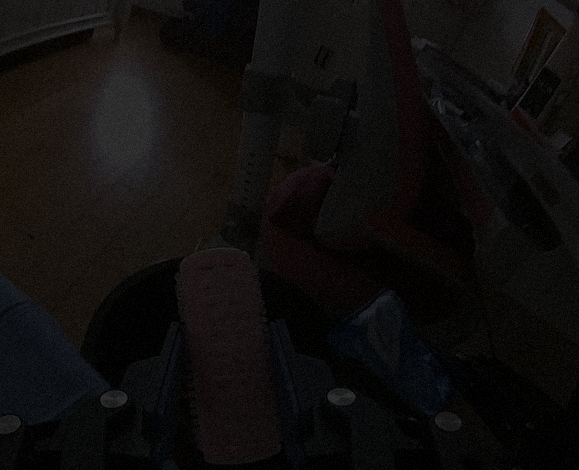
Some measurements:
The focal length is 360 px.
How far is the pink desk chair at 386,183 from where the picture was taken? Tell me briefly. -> Roughly 0.439 meters.
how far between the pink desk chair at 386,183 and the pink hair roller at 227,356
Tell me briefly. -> They're about 0.373 meters apart.
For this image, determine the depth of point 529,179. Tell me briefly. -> Roughly 0.299 meters from the viewpoint.
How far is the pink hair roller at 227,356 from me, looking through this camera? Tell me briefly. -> About 0.112 meters from the camera.
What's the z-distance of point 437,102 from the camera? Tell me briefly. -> 0.635 meters or so.
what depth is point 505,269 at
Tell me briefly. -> The depth is 0.291 meters.
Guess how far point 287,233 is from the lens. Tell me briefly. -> Depth: 0.589 meters.
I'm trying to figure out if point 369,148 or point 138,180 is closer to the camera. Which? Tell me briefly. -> Point 369,148 is the nearer one.
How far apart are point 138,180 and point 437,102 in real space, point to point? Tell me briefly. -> It comes to 0.953 meters.
